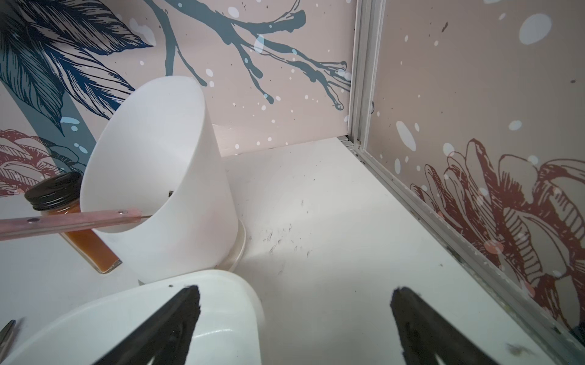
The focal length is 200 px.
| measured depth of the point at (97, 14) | 34.6 cm |
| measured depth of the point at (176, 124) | 24.3 cm |
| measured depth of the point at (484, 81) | 24.3 cm |
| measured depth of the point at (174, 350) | 8.1 cm |
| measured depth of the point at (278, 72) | 44.5 cm |
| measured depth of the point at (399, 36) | 35.4 cm |
